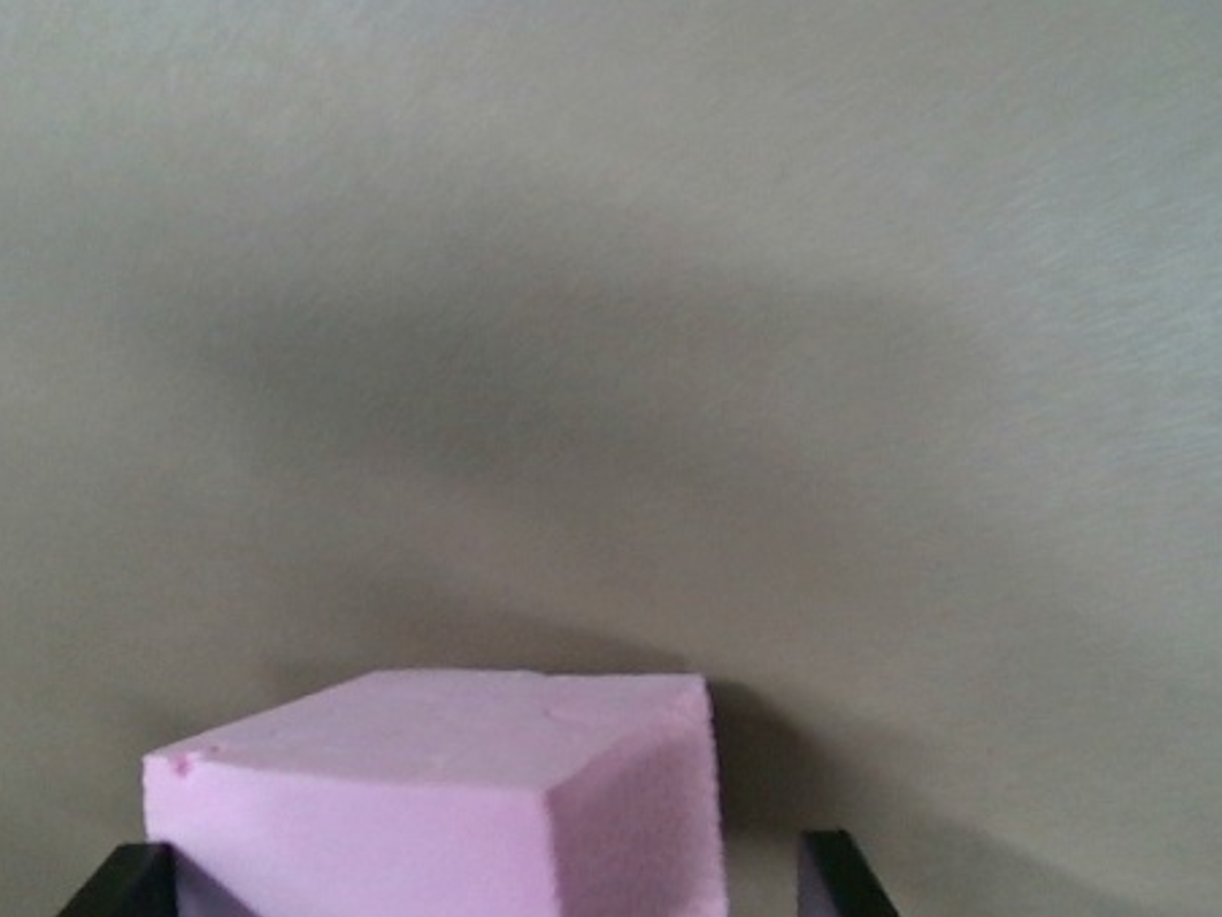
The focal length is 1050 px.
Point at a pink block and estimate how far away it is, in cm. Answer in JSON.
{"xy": [455, 904], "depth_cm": 12.2}
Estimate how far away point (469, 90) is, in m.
0.17
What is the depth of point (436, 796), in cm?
12.2
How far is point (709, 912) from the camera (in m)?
0.16
